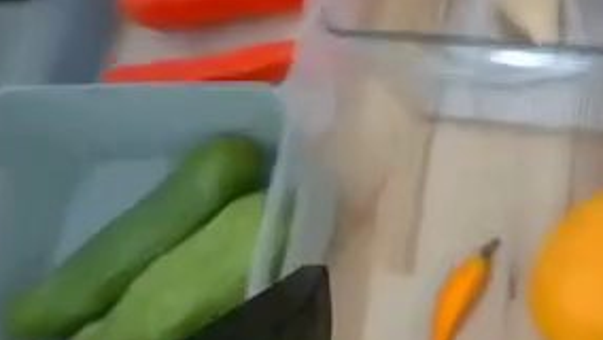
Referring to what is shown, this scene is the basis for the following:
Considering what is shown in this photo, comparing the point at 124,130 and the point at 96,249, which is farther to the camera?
the point at 124,130

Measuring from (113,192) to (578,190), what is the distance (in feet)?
0.92

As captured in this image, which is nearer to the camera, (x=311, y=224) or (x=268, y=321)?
(x=268, y=321)

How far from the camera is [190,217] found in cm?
37.2

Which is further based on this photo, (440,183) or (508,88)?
(440,183)

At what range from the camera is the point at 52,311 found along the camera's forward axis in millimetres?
391

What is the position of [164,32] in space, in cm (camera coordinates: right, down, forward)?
(-8.8, -9.2, 48.6)

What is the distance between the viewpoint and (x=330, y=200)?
1.226ft

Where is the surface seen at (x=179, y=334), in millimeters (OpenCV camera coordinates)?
(-58, 81, 353)

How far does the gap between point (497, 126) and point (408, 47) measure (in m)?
0.10

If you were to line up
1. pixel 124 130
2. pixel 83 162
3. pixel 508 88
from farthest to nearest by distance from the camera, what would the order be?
pixel 83 162, pixel 124 130, pixel 508 88

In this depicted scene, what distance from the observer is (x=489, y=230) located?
1.127ft

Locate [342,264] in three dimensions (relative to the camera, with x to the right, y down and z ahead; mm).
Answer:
(23, 51, 371)

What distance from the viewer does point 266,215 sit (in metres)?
0.31

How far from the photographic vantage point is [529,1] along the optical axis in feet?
1.14

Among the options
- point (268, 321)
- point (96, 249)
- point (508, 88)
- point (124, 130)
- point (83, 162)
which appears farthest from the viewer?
point (83, 162)

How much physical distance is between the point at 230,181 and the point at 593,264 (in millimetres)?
191

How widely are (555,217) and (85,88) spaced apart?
0.824ft

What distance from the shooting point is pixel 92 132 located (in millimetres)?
437

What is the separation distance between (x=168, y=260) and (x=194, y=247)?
0.01 metres

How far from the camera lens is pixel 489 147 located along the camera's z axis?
0.36 meters

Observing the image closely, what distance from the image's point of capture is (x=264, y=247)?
0.30 m

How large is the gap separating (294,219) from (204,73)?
5.36 inches
